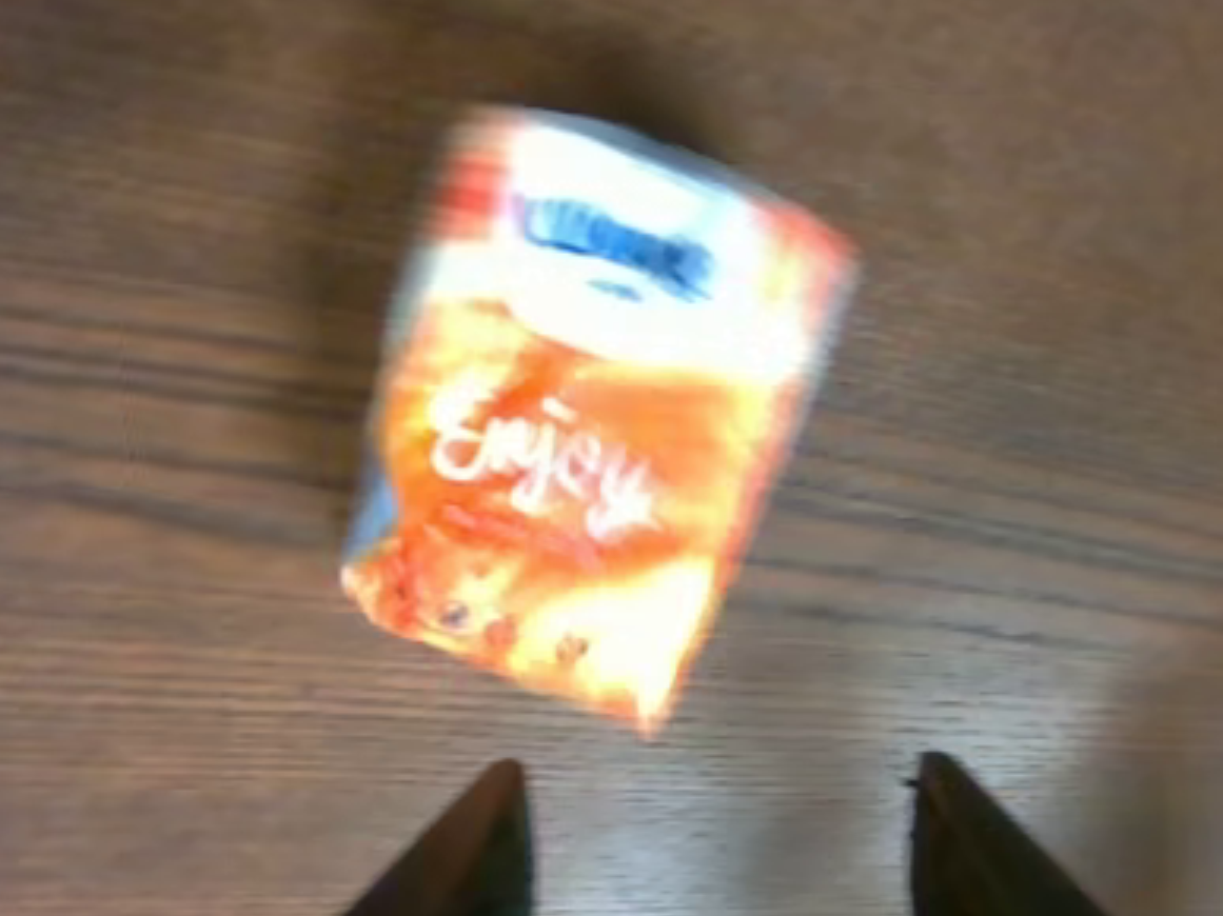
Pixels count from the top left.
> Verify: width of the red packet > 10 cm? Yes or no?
No
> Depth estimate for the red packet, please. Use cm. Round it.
Somewhere near 14 cm.
